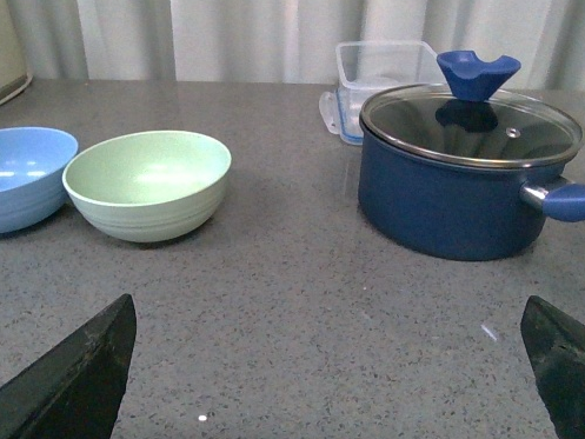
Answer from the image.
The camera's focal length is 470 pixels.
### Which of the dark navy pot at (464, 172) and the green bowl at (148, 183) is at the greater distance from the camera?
the green bowl

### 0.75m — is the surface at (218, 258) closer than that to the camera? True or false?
True.

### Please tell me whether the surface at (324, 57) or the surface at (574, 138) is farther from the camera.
The surface at (324, 57) is more distant.

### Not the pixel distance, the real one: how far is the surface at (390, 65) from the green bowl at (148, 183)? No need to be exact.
0.46m

